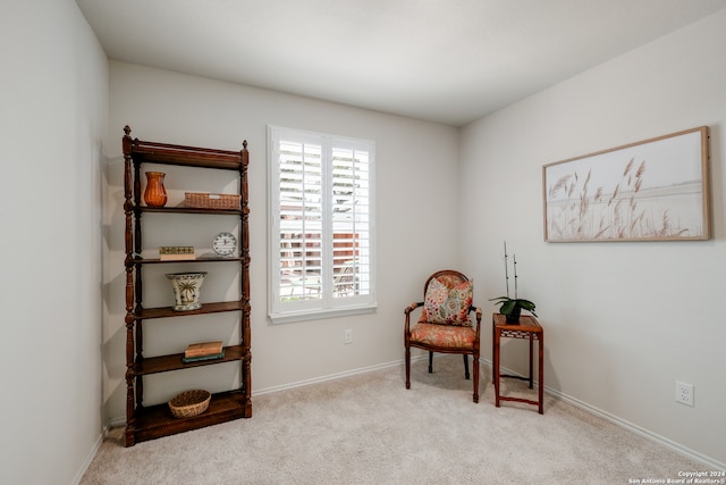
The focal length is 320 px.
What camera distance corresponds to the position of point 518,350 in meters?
3.08

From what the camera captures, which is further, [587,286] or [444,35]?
[587,286]

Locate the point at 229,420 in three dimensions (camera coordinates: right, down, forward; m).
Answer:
(-0.97, 1.30, 2.36)

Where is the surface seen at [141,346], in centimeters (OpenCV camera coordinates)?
(-161, 76, 234)

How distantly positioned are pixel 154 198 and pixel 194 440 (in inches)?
64.7

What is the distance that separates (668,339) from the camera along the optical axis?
6.76 ft

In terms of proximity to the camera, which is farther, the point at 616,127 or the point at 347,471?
the point at 616,127

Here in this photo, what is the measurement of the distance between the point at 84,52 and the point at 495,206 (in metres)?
3.41

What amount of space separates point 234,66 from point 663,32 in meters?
2.88

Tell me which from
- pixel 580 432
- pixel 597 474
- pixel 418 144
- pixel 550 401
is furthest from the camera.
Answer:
pixel 418 144

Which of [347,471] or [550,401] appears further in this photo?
[550,401]

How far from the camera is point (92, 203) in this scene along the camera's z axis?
2020 millimetres

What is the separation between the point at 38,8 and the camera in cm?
141

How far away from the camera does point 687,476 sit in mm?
1783

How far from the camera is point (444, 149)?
3.72m

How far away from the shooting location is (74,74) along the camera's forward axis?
177cm

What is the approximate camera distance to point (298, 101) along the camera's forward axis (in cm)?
292

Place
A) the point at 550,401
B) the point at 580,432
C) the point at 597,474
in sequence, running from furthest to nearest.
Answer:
the point at 550,401 → the point at 580,432 → the point at 597,474

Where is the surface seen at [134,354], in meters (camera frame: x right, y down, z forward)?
(-1.56, 0.77, 2.21)

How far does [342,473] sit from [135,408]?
5.06 feet

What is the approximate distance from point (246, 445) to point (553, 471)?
6.01 ft

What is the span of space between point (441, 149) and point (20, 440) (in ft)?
12.5

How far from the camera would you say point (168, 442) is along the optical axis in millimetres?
2111
